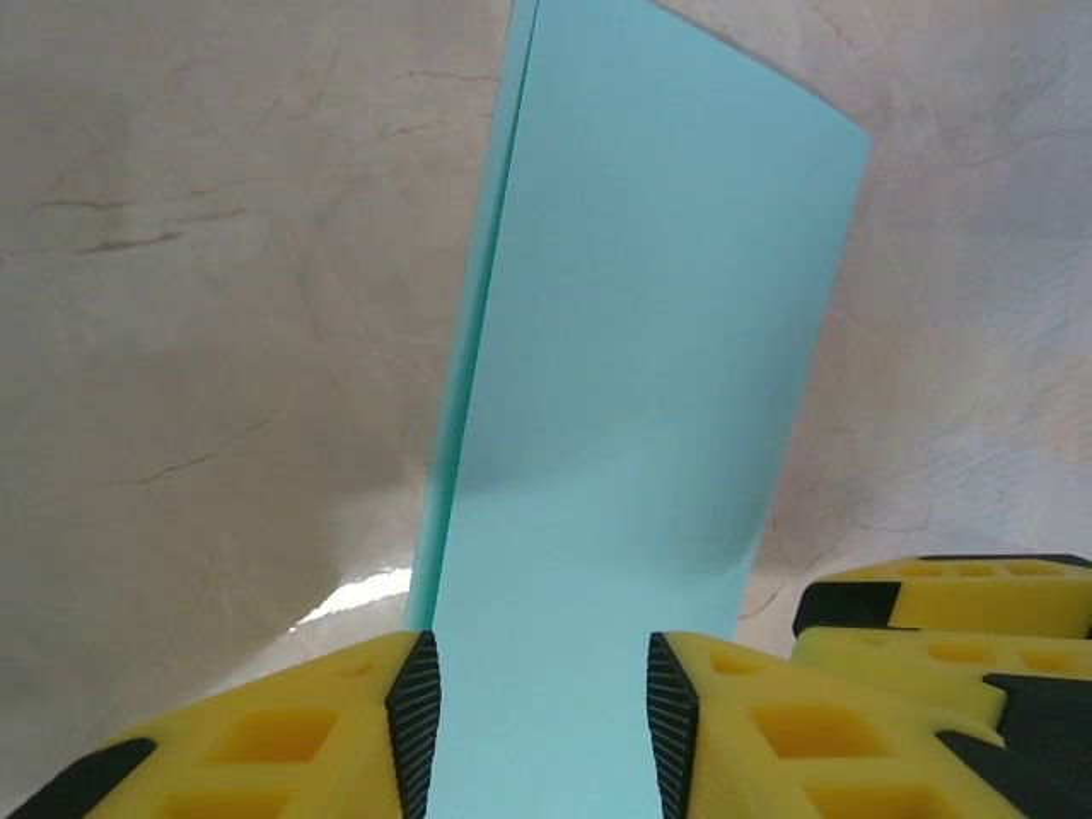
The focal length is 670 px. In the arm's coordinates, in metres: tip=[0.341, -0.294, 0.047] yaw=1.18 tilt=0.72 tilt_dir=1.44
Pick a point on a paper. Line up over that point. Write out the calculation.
Paper: pixel (679, 191)
Spot straight below the gripper: (437, 587)
Gap right in the picture ≈ 0.055 m
Gap up in the picture ≈ 0.064 m
Picture right, in the arm's axes = (cos(yaw), sin(yaw)) = (cos(1.18), sin(1.18)) = (0.381, 0.925)
Picture up, in the arm's axes = (-sin(yaw), cos(yaw)) = (-0.925, 0.381)
Move = gap right × picture right + gap up × picture up = 0.055 × (0.381, 0.925) + 0.064 × (-0.925, 0.381) = (-0.038, 0.075) m
Goal = tip + move = (0.341, -0.294) + (-0.038, 0.075) = (0.303, -0.219) m
Distance to move = √((-0.038)² + 0.075²) = 0.084 m
Lined up to begin with (within 0.02 m)? 0.084 ≥ 0.02, so no
